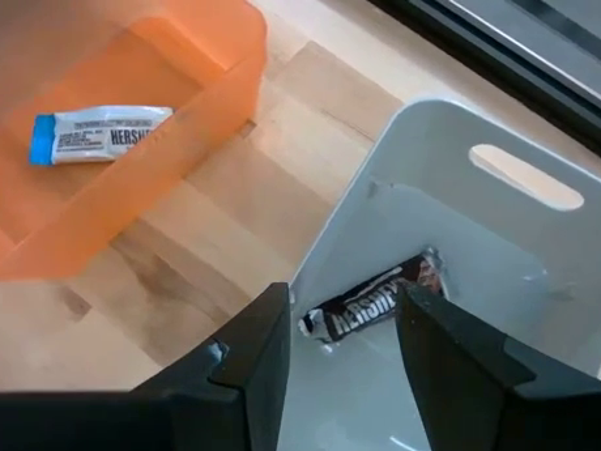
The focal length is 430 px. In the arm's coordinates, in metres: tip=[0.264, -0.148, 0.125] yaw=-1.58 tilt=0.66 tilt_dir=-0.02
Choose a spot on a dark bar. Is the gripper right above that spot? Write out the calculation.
Dark bar: pixel (371, 303)
Where the gripper would land: (334, 334)
Error right in the picture ≈ 0.021 m
Error up in the picture ≈ 0.016 m
Picture right, in the arm's axes = (cos(yaw), sin(yaw)) = (cos(-1.58), sin(-1.58)) = (-0.009, -1.000)
Picture up, in the arm's axes = (-sin(yaw), cos(yaw)) = (1.000, -0.009)
Move = error right × picture right + error up × picture up = 0.021 × (-0.009, -1.000) + 0.016 × (1.000, -0.009) = (0.016, -0.021) m
Target = tip + move = (0.264, -0.148) + (0.016, -0.021) = (0.280, -0.169) m
Length of the move = √(0.016² + (-0.021)²) = 0.026 m
Lined up (within 0.02 m)? 0.026 ≥ 0.02, so no
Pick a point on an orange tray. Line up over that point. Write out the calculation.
Orange tray: pixel (225, 52)
Where the gripper would land: (334, 334)
Error right in the picture ≈ -0.066 m
Error up in the picture ≈ 0.174 m
Picture right, in the arm's axes = (cos(yaw), sin(yaw)) = (cos(-1.58), sin(-1.58)) = (-0.009, -1.000)
Picture up, in the arm's axes = (-sin(yaw), cos(yaw)) = (1.000, -0.009)
Move = error right × picture right + error up × picture up = -0.066 × (-0.009, -1.000) + 0.174 × (1.000, -0.009) = (0.175, 0.064) m
Target = tip + move = (0.264, -0.148) + (0.175, 0.064) = (0.439, -0.084) m
Length of the move = √(0.175² + 0.064²) = 0.186 m
Lined up before the move (within 0.02 m)? 0.186 ≥ 0.02, so no
